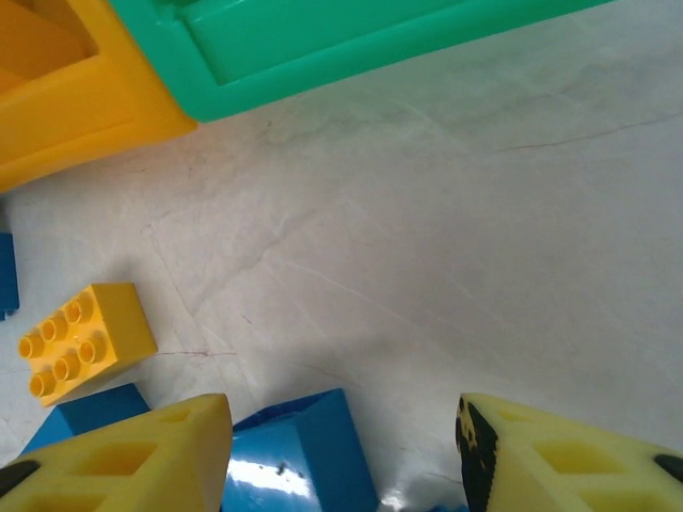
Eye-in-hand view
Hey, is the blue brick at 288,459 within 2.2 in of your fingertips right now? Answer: Yes
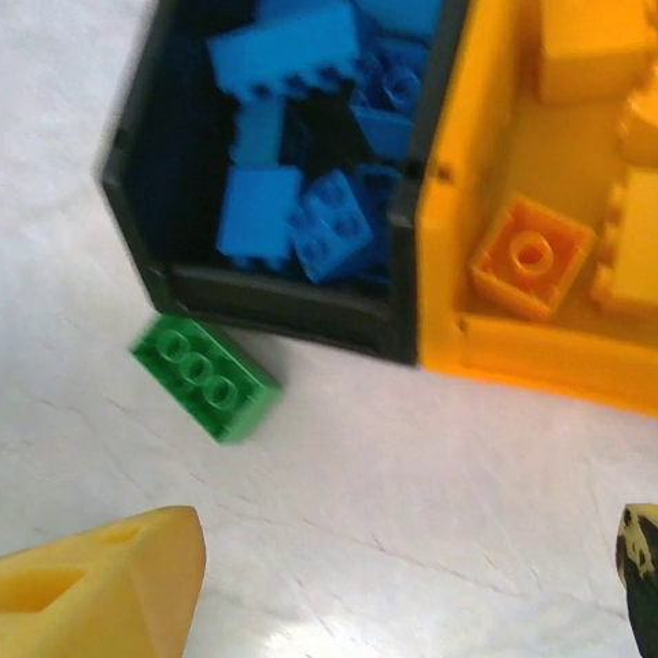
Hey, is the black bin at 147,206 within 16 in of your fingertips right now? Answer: Yes
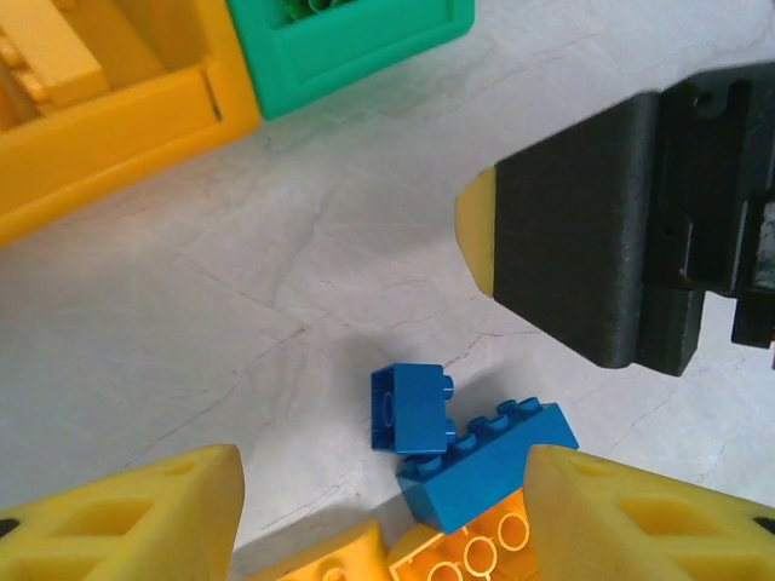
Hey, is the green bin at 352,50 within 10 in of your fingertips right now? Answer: Yes
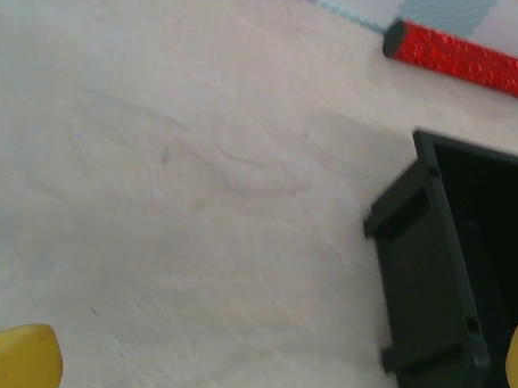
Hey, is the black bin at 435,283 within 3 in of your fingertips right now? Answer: No
